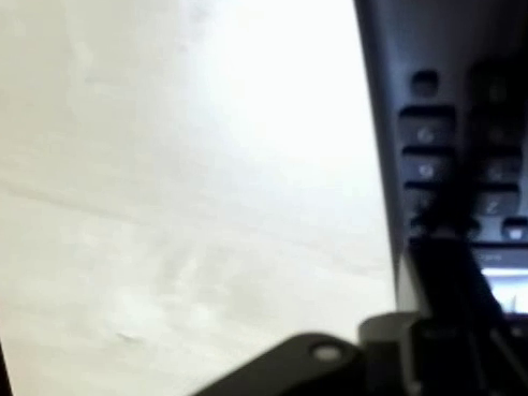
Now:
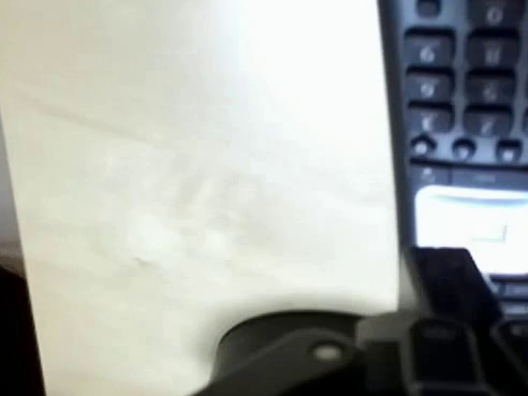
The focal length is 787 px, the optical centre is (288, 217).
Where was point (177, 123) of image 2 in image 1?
[157, 201]
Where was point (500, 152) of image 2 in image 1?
[507, 231]
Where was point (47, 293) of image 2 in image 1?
[26, 371]
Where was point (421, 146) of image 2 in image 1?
[420, 227]
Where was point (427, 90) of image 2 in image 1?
[426, 171]
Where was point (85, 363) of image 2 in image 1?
out of view
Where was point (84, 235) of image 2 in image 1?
[63, 313]
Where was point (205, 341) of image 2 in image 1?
out of view
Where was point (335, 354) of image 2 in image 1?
on the gripper
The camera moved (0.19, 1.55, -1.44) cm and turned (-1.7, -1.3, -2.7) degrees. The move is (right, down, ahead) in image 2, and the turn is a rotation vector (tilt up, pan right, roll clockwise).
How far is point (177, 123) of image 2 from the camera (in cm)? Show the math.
Same point in image 1: (157, 201)
Lens distortion: small
With the camera's turn undone = (157, 201) rotated by (1.7, 1.3, 2.7) degrees = (177, 172)
Parallax in y = 172 - 123 = 49 px
Pixels from centre = 172 - 217 = -45 px
Depth = (focal length * move down - pixels from centre * move ahead) / parallax = (787 * 1.55 - (-45) * (-1.44)) / 49 = (1219.85 - 64.8) / 49 = 1155.05 / 49 = 23.6 cm
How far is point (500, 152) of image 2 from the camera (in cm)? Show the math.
Same point in image 1: (507, 231)
Lens distortion: small
With the camera's turn undone = (507, 231) rotated by (1.7, 1.3, 2.7) degrees = (526, 218)
Parallax in y = 218 - 152 = 66 px
Pixels from centre = 218 - 217 = 1 px
Depth = (focal length * move down - pixels from centre * move ahead) / parallax = (787 * 1.55 - 1 * (-1.44)) / 66 = (1219.85 - (-1.44)) / 66 = 1221.29 / 66 = 18.5 cm
